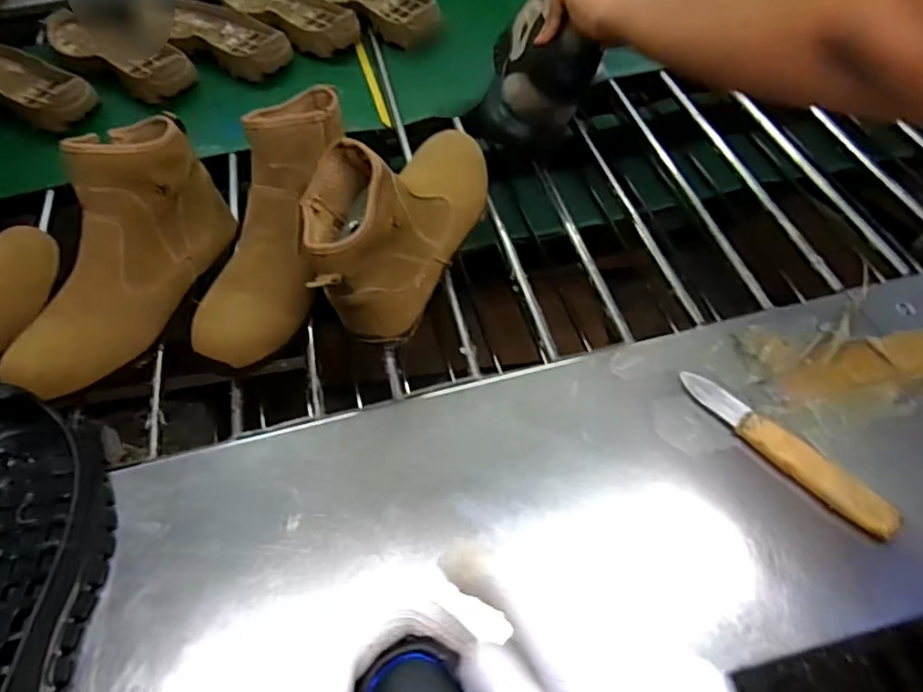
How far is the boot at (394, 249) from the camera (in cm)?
54.6
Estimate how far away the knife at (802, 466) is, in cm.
43.7
